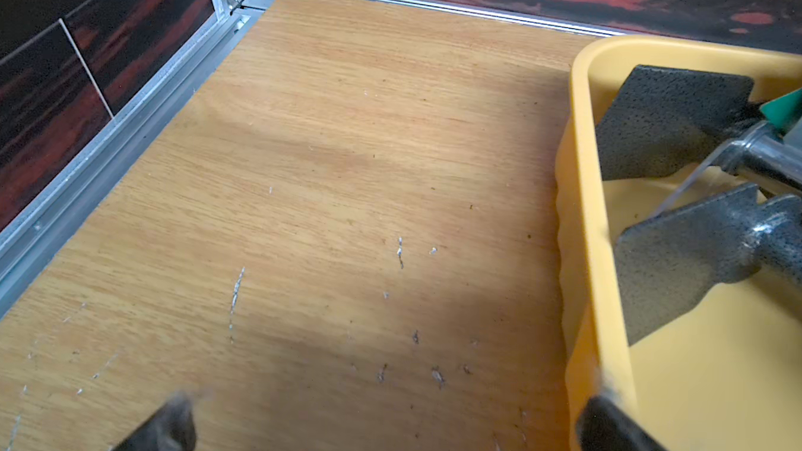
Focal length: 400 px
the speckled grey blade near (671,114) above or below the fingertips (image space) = above
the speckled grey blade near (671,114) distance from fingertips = 21.0 cm
